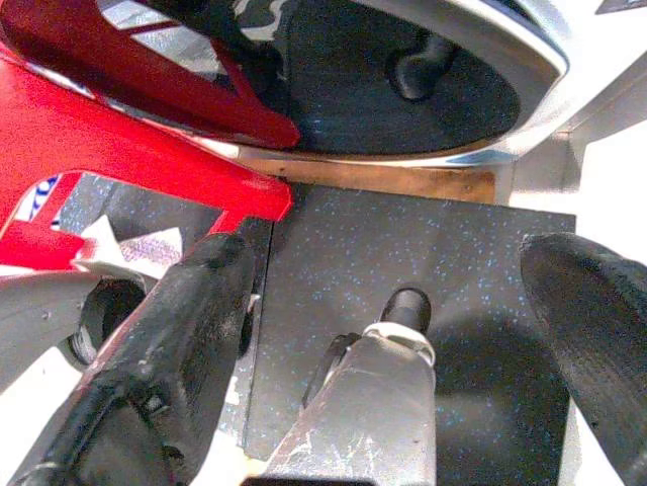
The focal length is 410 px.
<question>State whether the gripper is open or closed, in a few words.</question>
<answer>The gripper is open.</answer>
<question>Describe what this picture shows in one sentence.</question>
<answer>A view down past black gripper fingers and a scuffed grey part with a black tip shows dark speckled floor matting, a red object on the left, and a shiny, dark reflective surface with a pale rim at the top.</answer>
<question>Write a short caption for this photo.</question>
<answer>Gripper above a dark speckled mat</answer>
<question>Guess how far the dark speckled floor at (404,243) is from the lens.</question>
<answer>about 63.1cm</answer>
